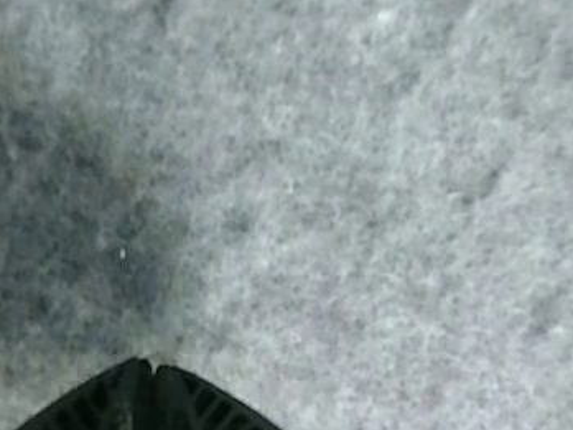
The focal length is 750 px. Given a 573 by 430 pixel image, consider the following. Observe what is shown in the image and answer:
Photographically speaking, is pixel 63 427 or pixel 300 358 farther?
pixel 300 358

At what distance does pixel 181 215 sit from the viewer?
0.438 feet

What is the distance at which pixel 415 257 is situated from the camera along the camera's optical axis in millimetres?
138

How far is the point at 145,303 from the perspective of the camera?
13.4 cm

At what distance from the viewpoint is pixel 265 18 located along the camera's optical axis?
0.131 m

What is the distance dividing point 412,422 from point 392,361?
1.2 centimetres

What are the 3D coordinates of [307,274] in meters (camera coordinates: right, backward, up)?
(0.004, -0.136, -0.011)

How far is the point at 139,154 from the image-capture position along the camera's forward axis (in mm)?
132

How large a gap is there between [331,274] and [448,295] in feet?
0.071

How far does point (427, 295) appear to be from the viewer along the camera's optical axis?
0.138m

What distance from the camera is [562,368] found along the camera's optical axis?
14.2cm

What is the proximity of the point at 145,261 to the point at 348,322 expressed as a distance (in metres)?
0.039

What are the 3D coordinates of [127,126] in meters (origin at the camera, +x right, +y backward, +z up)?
(-0.028, -0.131, 0.016)

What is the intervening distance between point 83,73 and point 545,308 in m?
0.093

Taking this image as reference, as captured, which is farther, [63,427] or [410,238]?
[410,238]

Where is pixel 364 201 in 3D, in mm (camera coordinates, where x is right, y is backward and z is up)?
(14, -136, 2)

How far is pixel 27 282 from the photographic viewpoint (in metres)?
0.132

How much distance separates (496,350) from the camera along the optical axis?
14.0 centimetres

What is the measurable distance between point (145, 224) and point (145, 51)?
30mm

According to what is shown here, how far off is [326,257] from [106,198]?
0.135ft

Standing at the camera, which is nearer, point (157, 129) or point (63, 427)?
point (63, 427)
